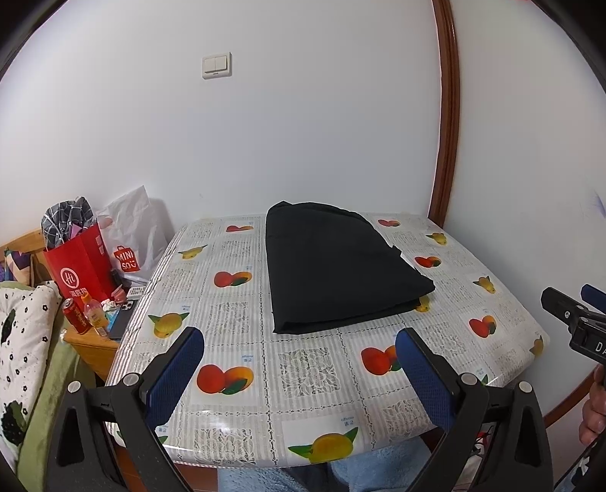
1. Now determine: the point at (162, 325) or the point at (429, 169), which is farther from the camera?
point at (429, 169)
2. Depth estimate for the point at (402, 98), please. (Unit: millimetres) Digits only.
663
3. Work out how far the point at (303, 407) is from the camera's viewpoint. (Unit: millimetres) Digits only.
245
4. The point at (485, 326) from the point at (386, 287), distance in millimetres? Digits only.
244
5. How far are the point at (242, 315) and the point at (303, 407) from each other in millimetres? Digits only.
195
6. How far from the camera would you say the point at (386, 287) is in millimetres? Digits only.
379
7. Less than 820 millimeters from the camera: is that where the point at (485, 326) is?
yes
